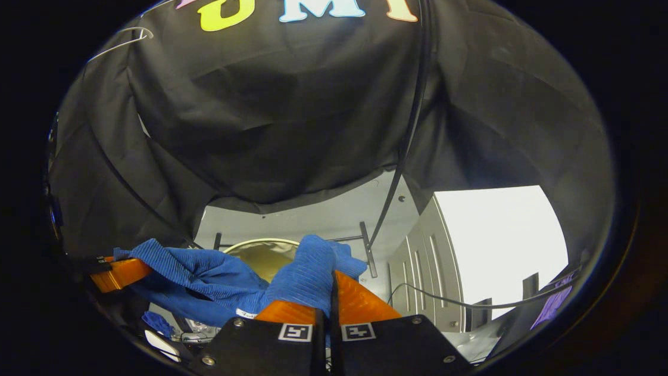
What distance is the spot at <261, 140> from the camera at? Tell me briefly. Somewhere near 78.2 cm.
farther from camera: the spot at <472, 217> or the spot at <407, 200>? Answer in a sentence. That would be the spot at <407, 200>.
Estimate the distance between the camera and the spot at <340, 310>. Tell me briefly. 8.3 cm or so.
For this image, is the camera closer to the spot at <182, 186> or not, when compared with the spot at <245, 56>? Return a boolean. false
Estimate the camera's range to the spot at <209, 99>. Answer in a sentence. The spot at <209, 99> sits about 58.9 cm away.
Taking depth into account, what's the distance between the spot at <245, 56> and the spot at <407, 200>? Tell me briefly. 114.1 cm or so.
